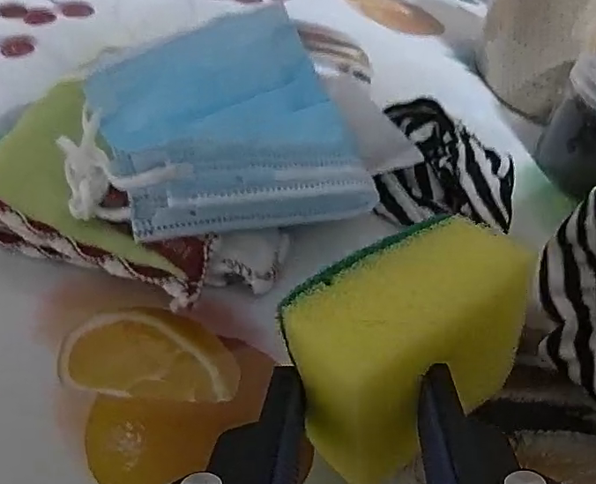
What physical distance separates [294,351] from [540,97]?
0.822ft

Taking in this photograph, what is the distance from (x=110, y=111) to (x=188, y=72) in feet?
0.098

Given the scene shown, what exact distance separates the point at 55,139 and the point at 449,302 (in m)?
0.150

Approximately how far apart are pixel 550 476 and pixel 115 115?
0.184 metres

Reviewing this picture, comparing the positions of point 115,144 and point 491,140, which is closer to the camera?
point 115,144

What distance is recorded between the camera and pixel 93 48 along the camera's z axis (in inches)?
10.59

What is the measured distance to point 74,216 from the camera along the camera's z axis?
160 mm

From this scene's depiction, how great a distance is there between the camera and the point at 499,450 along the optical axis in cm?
8.4

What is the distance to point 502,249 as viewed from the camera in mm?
127

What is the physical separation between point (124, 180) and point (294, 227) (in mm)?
74

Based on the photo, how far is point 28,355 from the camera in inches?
5.89

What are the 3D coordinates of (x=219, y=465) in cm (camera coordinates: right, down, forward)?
(-1.4, 3.9, 8.8)

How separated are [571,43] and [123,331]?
0.266 metres

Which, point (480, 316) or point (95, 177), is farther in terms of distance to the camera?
point (95, 177)

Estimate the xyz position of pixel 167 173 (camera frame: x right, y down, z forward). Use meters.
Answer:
(-0.035, -0.018, 0.142)

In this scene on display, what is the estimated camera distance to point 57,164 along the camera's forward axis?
17.7 centimetres

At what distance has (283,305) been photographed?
0.377 feet

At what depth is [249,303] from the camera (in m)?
0.178

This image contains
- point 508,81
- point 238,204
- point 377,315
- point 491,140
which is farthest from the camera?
point 508,81

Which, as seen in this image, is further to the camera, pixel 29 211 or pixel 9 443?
pixel 29 211

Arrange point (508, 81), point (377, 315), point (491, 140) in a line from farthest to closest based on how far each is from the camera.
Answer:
point (508, 81), point (491, 140), point (377, 315)

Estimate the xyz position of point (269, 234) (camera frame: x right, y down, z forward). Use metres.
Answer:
(-0.010, -0.002, 0.187)

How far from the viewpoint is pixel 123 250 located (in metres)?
0.162
